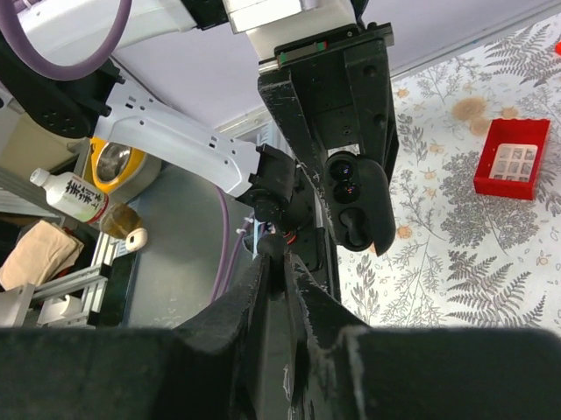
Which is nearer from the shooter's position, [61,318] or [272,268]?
[272,268]

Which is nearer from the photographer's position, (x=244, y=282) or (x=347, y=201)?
(x=244, y=282)

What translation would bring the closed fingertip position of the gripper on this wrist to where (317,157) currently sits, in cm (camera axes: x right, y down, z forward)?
(2.6, -5.5, 10.2)

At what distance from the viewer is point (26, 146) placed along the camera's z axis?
7.391 ft

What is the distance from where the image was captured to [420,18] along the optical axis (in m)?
0.658

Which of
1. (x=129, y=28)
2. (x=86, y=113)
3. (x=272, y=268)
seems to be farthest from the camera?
(x=86, y=113)

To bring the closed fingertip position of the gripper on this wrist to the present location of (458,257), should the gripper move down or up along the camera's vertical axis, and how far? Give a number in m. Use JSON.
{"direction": "down", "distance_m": 0.039}

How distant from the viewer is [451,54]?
63.4cm

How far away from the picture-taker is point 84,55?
336 millimetres

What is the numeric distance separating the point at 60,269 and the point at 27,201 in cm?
125.6

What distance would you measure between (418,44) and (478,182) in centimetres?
35.7

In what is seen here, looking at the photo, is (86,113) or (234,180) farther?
(234,180)

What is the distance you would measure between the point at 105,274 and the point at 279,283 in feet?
2.571

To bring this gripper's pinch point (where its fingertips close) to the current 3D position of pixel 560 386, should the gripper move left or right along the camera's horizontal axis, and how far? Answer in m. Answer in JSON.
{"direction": "right", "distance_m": 0.023}

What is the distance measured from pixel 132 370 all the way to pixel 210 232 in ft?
2.289

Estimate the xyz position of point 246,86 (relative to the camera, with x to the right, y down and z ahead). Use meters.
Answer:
(-0.070, -0.256, 0.785)

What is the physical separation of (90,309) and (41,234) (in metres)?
0.703

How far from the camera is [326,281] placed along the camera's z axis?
53.5cm

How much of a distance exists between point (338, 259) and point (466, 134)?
0.256 metres

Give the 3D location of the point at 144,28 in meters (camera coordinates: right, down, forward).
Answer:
(-0.109, -0.146, 0.303)

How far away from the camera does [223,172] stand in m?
0.491

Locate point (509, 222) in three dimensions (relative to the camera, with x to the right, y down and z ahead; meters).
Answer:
(0.276, 0.015, 0.454)

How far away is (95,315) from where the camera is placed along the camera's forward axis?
765mm

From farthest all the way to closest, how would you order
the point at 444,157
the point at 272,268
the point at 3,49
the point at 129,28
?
the point at 444,157
the point at 3,49
the point at 129,28
the point at 272,268

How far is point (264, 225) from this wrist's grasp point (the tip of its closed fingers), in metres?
0.506

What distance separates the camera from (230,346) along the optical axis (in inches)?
2.50

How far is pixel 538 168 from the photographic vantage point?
44.3 cm
